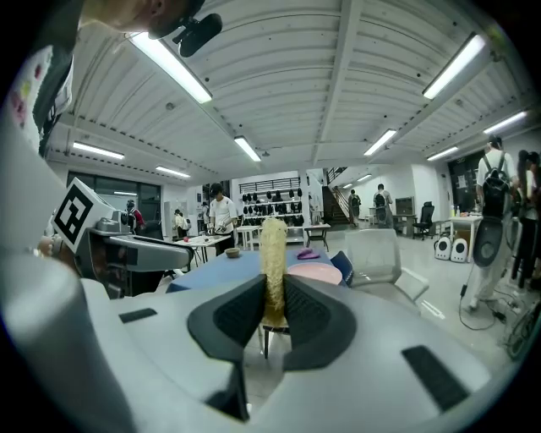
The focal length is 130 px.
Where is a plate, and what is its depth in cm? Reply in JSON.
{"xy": [314, 273], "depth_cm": 53.6}
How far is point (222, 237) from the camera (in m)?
1.888
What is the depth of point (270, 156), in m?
3.500
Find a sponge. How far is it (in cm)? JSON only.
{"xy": [272, 263], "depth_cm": 10.3}
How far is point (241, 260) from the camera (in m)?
0.793
